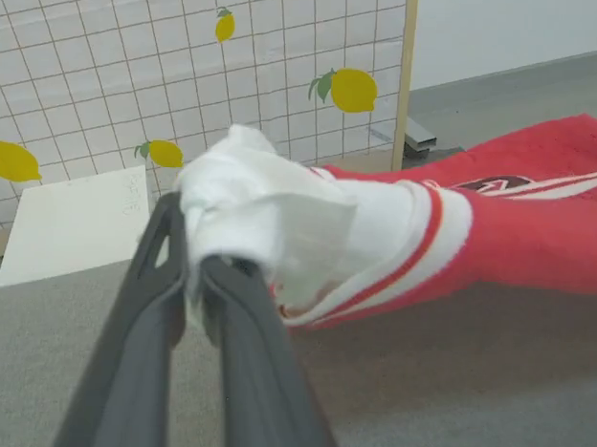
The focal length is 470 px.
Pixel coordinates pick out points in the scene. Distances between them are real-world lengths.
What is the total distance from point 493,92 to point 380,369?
3.496 ft

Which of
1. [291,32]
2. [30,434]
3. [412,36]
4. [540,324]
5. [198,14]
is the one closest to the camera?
[30,434]

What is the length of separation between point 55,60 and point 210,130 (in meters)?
0.274

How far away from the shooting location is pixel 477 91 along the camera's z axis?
114.1 centimetres

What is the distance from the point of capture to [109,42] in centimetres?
61.7

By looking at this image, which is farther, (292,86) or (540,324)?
(292,86)

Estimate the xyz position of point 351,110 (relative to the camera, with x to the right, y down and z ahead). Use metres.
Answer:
(0.089, -0.197, 0.838)

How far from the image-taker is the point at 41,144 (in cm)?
67.4

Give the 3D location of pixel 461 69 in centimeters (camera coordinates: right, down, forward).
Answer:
(34.2, -33.5, 108.4)

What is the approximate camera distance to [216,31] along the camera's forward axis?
667mm

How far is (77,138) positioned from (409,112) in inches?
29.35

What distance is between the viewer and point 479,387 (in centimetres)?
23.0

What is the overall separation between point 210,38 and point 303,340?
0.557 meters

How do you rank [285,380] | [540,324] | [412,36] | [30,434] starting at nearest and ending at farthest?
[285,380] < [30,434] < [540,324] < [412,36]

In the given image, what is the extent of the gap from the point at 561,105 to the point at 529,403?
1.081m

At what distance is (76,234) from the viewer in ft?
2.075

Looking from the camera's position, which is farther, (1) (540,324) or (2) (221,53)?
(2) (221,53)

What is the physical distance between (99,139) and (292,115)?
32.8 centimetres

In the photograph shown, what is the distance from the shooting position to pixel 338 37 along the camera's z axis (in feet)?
2.440

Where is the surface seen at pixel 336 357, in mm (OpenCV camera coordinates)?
(16, 63, 239)

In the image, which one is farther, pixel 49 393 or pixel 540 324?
pixel 540 324

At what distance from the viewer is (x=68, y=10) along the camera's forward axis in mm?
568

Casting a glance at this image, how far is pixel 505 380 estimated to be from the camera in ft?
0.762
